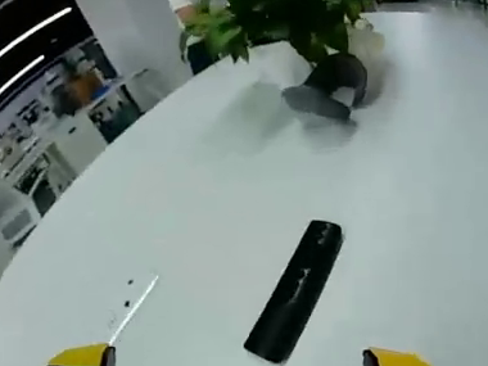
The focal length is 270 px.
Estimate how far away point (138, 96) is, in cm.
282.8
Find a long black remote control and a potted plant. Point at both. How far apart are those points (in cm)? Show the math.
Long black remote control: at (272, 339), depth ≈ 21.7 cm
Potted plant: at (303, 0), depth ≈ 31.6 cm
Difference in the image plane ≈ 44.4 cm
Depth difference = 31.6 - 21.7 = 9.9 cm
Total distance = √(difference in the image plane² + depth difference²) = √(44.4² + 9.9²) = 45.5 cm
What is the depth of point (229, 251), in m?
0.314
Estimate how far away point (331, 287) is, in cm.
23.7
